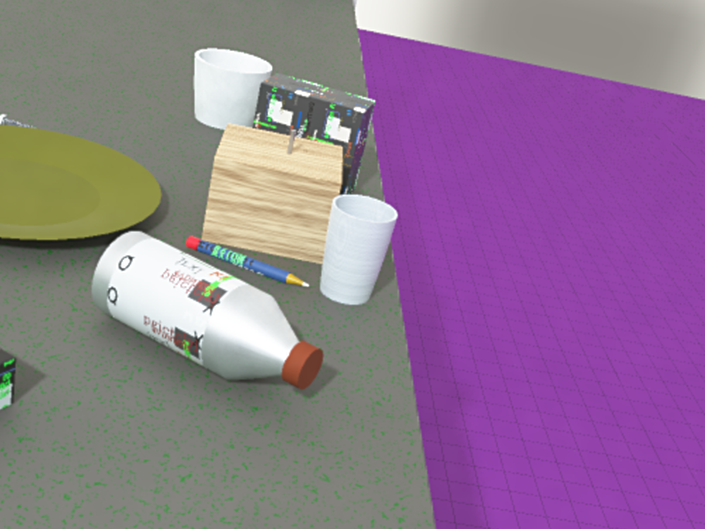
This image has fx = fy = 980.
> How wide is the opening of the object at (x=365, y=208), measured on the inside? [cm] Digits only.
5.0
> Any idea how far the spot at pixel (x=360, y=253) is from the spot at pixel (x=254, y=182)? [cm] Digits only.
12.0
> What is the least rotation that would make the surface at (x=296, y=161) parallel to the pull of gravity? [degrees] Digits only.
89
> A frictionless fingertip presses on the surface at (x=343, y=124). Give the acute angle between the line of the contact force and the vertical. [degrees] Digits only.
90
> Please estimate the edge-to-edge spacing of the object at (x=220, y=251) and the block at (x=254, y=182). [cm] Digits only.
1.6
